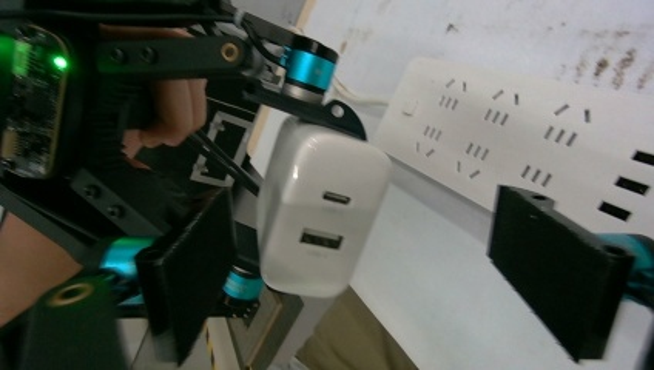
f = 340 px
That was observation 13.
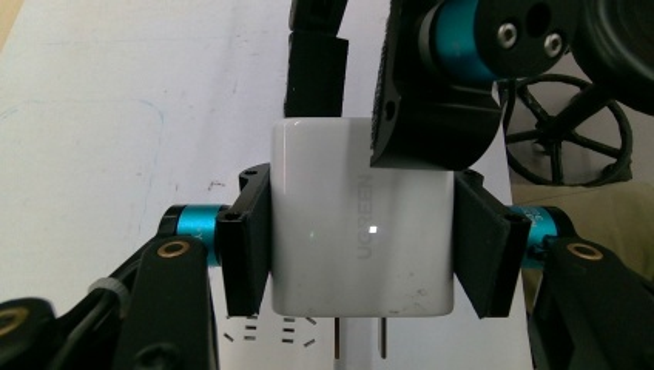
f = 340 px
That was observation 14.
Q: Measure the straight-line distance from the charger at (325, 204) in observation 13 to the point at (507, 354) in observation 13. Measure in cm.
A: It comes to 20 centimetres.
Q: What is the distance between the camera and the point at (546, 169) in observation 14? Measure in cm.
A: Somewhere near 94 centimetres.
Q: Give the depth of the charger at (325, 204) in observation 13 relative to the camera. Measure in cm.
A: Its depth is about 8 centimetres.
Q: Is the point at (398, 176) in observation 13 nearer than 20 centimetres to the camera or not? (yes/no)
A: No
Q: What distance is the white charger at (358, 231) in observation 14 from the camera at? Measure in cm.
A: The camera is 9 centimetres from the white charger at (358, 231) in observation 14.
